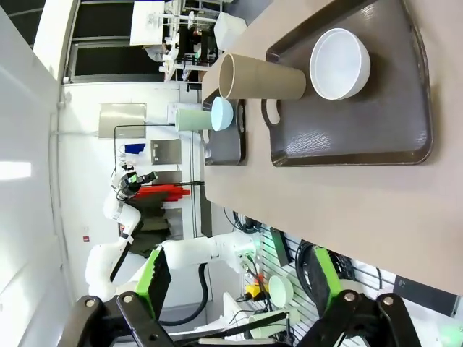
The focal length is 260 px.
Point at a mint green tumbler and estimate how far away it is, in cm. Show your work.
Location: (189, 119)
Endpoints: (193, 110), (193, 130)
Span in pixels = 130 − 110 = 20 px
Physical span ≈ 7.5 cm
Depth = focal length × physical span / span in pixels = 260 × 7.5 / 20 = 97.5 cm
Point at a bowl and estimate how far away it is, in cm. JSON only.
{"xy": [340, 59], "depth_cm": 37.7}
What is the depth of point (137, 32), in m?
2.935
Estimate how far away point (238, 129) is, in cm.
78.7
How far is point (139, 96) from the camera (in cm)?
429.2
